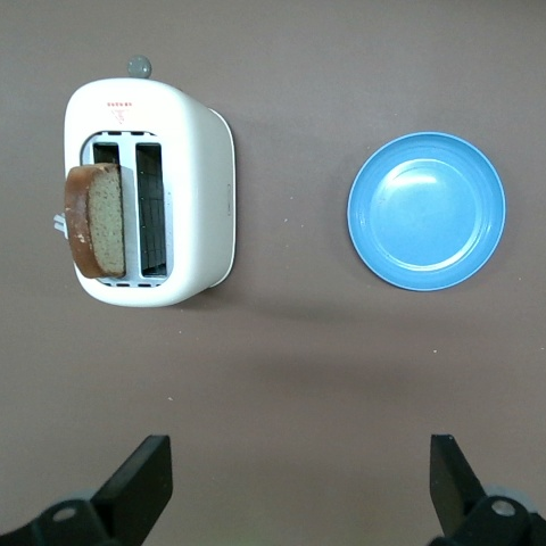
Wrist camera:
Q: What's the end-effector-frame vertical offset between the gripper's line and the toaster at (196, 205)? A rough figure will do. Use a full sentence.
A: In the end effector frame, the vertical misalignment between the approach axis and the toaster at (196, 205) is 11 centimetres up.
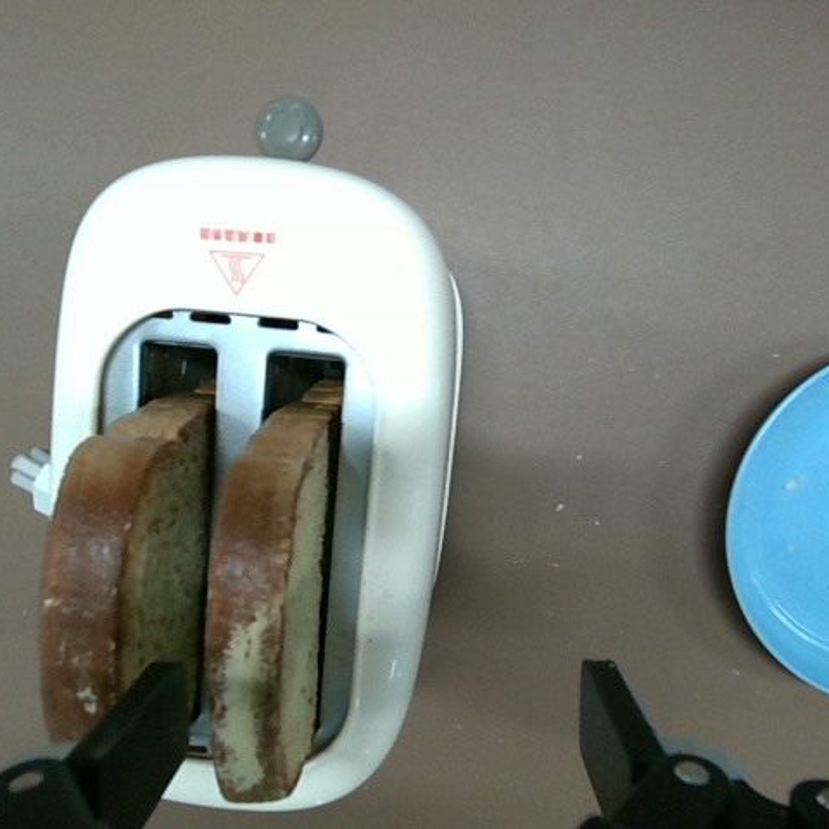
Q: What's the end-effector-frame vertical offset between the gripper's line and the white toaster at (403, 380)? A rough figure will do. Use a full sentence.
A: In the end effector frame, the vertical misalignment between the approach axis and the white toaster at (403, 380) is 7 centimetres up.
